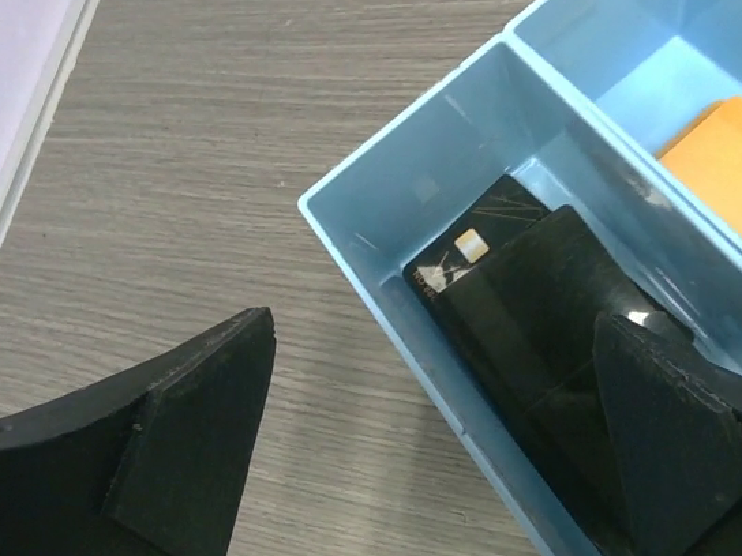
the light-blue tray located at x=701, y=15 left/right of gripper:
right
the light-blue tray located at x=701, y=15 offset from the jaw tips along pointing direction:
11.4 centimeters
